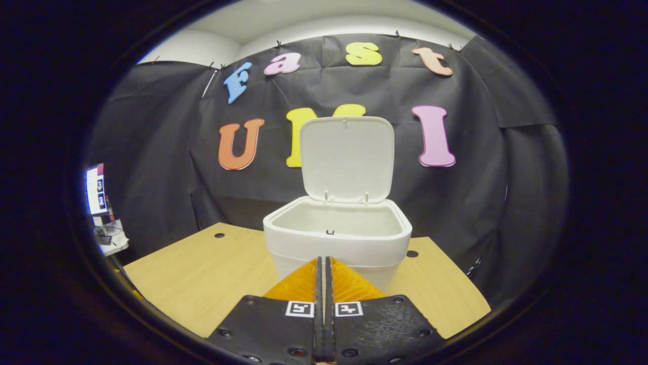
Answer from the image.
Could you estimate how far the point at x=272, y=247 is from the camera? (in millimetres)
The point at x=272, y=247 sits about 188 mm away.
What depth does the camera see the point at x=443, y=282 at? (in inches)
The depth is 12.1 in.
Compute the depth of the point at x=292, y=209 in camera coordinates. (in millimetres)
Somewhere near 285 mm.
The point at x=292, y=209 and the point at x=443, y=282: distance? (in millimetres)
Best guess: 507 mm.
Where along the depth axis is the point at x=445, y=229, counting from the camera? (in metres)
It's 0.565 m away.
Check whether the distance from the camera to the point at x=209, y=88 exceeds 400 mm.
yes
